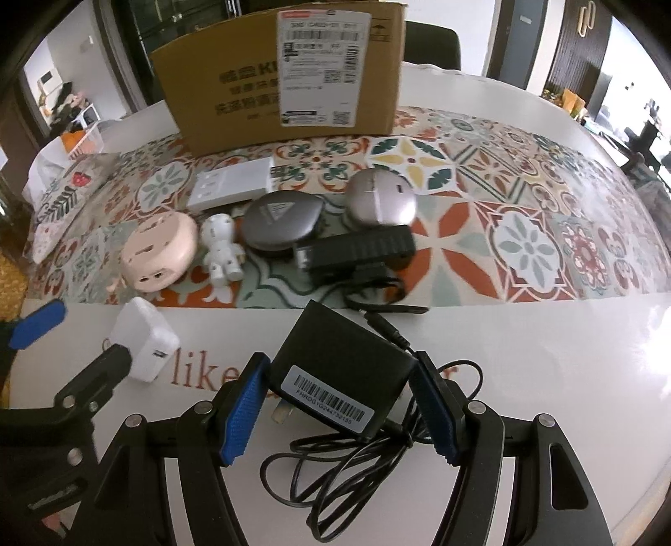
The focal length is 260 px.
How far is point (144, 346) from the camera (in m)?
0.121
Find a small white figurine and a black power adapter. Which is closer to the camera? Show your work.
Small white figurine: pixel (224, 256), depth ≈ 15.9 cm
Black power adapter: pixel (336, 370), depth ≈ 9.7 cm
Compare the depths: 9.7 < 15.9
Closer: black power adapter
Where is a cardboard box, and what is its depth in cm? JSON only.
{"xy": [245, 82], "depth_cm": 17.1}
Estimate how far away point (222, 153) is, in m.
0.245
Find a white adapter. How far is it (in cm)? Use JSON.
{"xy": [245, 181], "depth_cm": 19.1}
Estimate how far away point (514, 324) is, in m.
0.148
